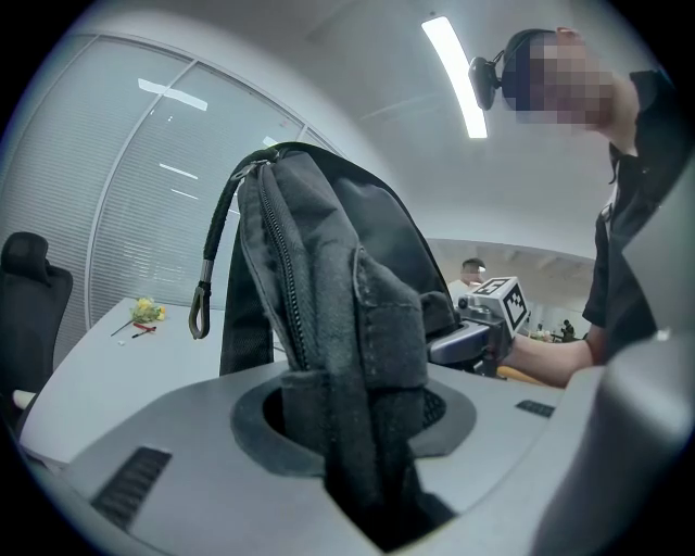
Can you tell if the surface at (447, 140) is more than 3.1 meters away from the camera? (Y/N) -> N
Is it the case that the surface at (422, 167) is closer to the camera than the surface at (340, 342)? (Y/N) -> N
How far does the camera sit from the surface at (390, 155) (metres)? Just the number. -> 2.08
In this image, is the surface at (213, 313) over 0.6 meters away from the camera? (Y/N) -> Y
As seen in the photo, which lies farther from the camera: the surface at (401, 371) or the surface at (428, 163)? -> surface at (428, 163)
